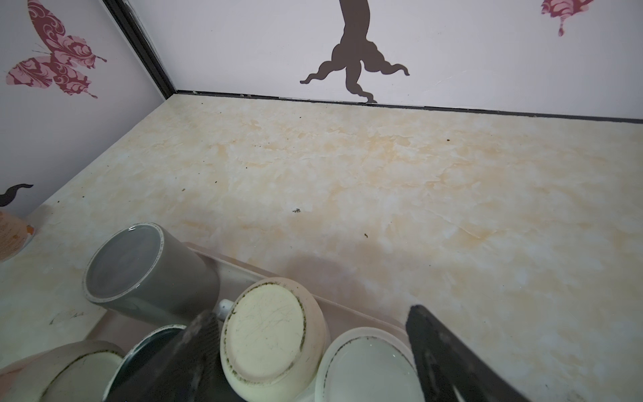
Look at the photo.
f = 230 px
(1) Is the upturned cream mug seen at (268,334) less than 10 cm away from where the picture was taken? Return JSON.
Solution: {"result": false}
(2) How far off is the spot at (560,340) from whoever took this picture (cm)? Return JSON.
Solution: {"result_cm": 22.2}
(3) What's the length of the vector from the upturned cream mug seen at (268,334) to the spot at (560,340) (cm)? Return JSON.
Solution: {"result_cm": 28.5}
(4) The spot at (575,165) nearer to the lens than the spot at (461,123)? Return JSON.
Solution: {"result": true}
